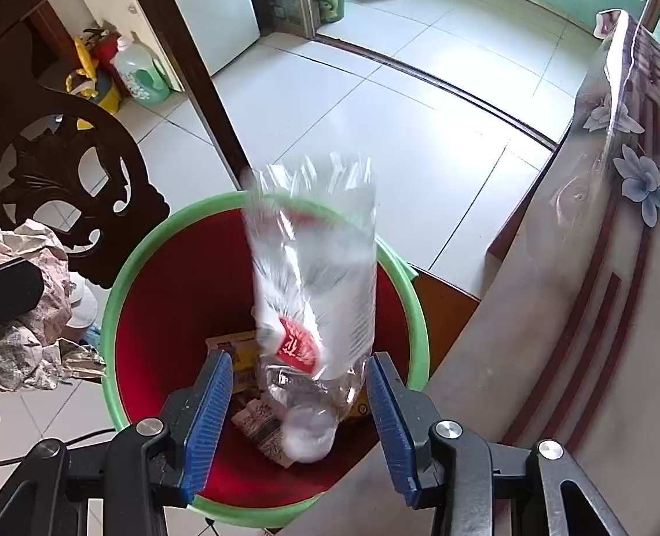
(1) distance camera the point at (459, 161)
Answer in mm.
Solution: 1079 mm
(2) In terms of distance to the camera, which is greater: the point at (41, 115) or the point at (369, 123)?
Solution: the point at (369, 123)
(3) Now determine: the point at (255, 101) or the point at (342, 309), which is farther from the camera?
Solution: the point at (255, 101)
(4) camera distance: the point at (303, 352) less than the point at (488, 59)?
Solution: yep
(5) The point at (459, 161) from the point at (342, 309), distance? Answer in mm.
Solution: 1085 mm
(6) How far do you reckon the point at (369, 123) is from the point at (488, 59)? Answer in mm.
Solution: 745 mm
